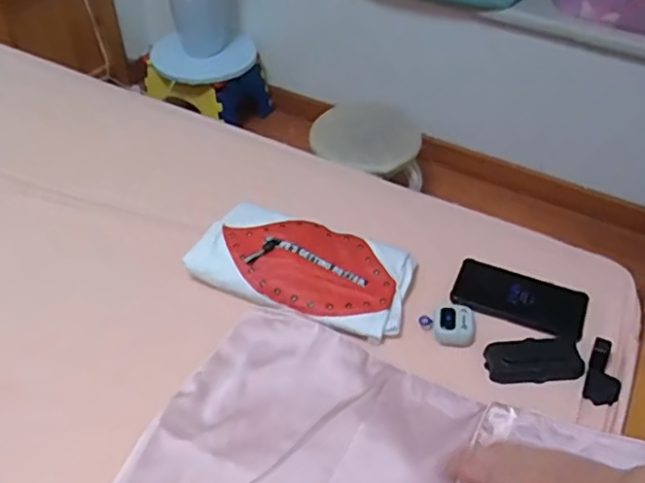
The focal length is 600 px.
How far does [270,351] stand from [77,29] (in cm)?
143.2

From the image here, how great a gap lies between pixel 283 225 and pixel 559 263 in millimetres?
398

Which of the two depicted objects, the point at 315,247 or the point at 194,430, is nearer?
the point at 194,430

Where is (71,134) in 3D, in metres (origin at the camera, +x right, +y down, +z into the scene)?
(-0.415, -0.177, 1.013)

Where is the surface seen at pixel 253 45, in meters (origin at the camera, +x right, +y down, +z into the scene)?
(-0.206, -0.589, 1.821)

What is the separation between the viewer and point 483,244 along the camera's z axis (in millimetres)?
919

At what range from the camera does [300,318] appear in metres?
0.738

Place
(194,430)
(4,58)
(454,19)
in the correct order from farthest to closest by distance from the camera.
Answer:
(454,19)
(4,58)
(194,430)

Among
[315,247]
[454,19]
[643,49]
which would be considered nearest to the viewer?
[315,247]

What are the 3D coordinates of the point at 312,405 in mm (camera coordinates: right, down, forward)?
(-11, 182, 663)

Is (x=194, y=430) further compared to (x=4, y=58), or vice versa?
(x=4, y=58)

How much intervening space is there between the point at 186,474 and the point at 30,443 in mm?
201

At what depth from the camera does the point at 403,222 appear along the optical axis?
0.979 metres

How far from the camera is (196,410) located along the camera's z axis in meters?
0.655

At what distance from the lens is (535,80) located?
5.271 feet

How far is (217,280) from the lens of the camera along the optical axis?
2.536ft

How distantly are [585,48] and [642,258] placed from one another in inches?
23.26

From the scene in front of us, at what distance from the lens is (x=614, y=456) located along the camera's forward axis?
1.905 ft

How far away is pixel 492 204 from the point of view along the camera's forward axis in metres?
1.703

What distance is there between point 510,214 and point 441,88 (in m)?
0.440

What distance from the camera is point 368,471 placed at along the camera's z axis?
1.933 feet

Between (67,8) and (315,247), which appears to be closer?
(315,247)

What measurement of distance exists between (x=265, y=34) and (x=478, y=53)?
0.648 m
